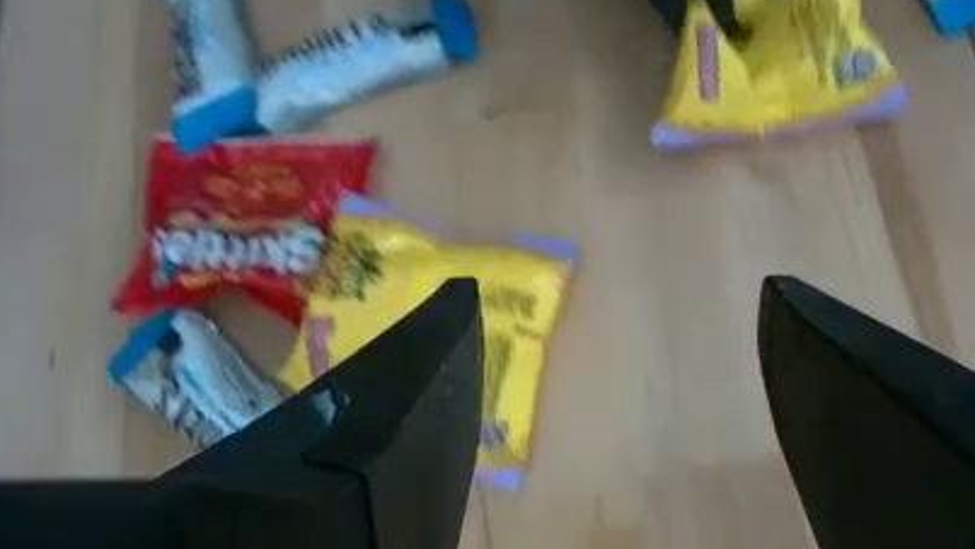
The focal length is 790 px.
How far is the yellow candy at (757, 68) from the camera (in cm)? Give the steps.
Actual size ≈ 6.4 cm
Opposite edges: (669, 98), (868, 32)
Size in pixels = √((868 - 669)² + (98 - 32)²) = 210 px
Depth = focal length · actual size / size in pixels = 790 · 6.4 / 210 = 24.1 cm
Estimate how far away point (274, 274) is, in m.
0.24
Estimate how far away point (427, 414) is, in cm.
7.3
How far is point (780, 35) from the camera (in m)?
0.25
